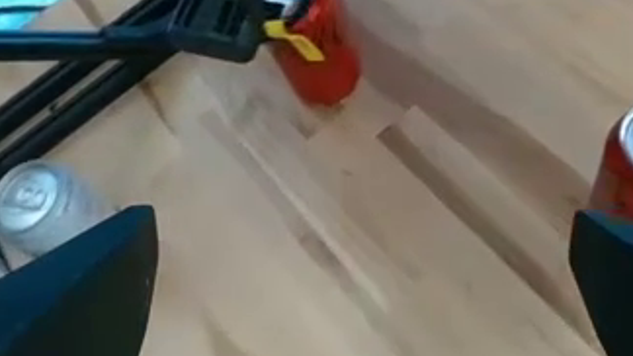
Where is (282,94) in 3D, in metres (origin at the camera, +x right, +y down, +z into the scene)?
(-0.031, -0.077, 0.575)

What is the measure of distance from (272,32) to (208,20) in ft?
0.17

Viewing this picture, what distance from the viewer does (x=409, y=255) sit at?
0.48 metres

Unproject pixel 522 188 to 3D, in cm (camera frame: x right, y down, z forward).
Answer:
(15.4, 0.7, 47.4)

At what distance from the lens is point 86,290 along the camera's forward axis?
3.11 inches

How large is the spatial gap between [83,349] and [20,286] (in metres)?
0.01

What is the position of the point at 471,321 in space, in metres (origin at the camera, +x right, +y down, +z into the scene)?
(0.107, 0.098, 0.444)

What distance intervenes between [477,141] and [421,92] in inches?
2.65

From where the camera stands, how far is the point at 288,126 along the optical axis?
1.829 ft

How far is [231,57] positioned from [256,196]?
0.18 metres

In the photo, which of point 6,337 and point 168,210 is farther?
point 168,210

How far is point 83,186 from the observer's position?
0.45 meters

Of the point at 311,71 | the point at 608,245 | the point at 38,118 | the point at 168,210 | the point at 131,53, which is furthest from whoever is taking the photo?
the point at 38,118

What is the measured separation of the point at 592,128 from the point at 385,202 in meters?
0.17

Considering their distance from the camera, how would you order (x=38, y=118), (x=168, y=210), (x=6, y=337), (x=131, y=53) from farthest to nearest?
(x=38, y=118) > (x=131, y=53) > (x=168, y=210) > (x=6, y=337)

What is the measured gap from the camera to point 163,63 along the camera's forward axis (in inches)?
24.87

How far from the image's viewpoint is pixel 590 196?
1.361 feet

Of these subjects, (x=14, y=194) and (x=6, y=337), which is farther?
(x=14, y=194)

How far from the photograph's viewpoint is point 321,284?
485 millimetres

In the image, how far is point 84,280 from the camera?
7.8cm

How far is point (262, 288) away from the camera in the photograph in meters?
0.50

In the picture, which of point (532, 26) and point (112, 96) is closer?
point (532, 26)

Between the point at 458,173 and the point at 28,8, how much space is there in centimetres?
197.9
